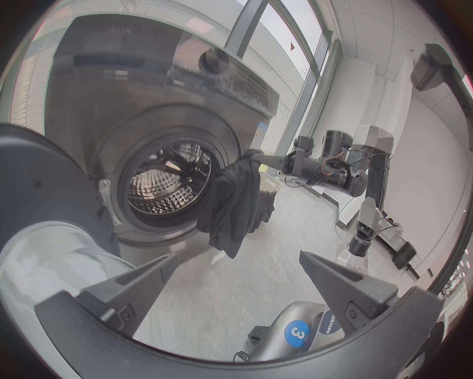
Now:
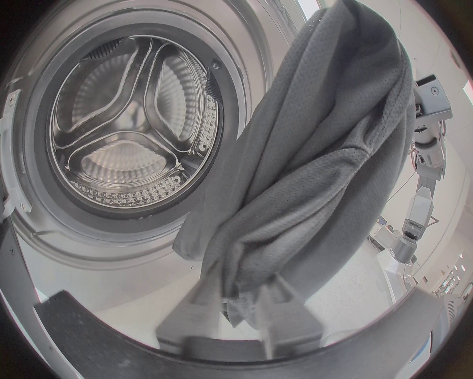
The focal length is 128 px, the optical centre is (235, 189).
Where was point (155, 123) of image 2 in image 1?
[170, 155]
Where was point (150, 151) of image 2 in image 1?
[169, 173]
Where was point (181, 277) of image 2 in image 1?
[195, 257]
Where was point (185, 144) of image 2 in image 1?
[192, 164]
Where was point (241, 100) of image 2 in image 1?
[219, 157]
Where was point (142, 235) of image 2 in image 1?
[174, 228]
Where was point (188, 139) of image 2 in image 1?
[194, 160]
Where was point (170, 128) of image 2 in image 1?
[181, 156]
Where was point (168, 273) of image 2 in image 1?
[187, 252]
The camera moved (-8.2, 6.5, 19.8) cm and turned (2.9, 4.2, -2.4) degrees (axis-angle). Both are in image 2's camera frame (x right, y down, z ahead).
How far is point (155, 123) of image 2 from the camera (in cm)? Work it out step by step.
Same point in image 1: (170, 155)
Lens distortion: too large to triangulate
Estimated depth ≈ 33.9 cm
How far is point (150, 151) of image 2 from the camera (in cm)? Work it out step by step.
Same point in image 1: (169, 173)
Lens distortion: too large to triangulate
Estimated depth ≈ 38.6 cm
